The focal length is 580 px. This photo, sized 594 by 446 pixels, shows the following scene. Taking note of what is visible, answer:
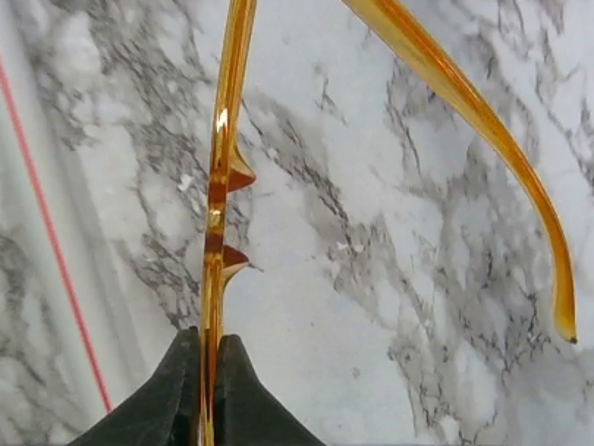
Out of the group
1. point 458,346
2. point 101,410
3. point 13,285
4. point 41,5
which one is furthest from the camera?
point 458,346

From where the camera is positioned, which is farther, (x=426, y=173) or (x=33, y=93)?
(x=426, y=173)

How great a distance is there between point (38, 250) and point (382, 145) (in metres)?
0.182

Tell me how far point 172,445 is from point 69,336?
0.187 metres

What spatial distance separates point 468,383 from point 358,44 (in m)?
0.190

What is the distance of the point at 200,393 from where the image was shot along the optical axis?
10.1 centimetres

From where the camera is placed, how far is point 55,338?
0.261 metres

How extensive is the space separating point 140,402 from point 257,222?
0.204m

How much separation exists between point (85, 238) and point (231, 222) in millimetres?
73

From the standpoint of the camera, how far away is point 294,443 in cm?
7.7

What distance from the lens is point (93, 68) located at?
283mm

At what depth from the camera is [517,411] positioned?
0.315m

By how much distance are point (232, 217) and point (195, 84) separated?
7.1 centimetres

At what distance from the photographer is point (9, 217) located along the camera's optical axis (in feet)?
0.863

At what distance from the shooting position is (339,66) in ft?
1.039

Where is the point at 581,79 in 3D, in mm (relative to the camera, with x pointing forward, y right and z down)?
(353, 162, -81)

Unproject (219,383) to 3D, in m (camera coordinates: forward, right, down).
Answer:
(0.103, -0.014, 0.029)

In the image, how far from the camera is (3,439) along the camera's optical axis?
24.8 cm

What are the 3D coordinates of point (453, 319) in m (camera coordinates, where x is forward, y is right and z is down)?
(0.313, 0.083, 0.052)

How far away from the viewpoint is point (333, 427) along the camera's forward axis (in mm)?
289

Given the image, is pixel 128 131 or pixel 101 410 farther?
pixel 128 131

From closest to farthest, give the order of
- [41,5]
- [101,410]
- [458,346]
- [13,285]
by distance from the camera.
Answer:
[101,410] < [13,285] < [41,5] < [458,346]

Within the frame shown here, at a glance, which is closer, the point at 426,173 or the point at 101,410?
the point at 101,410
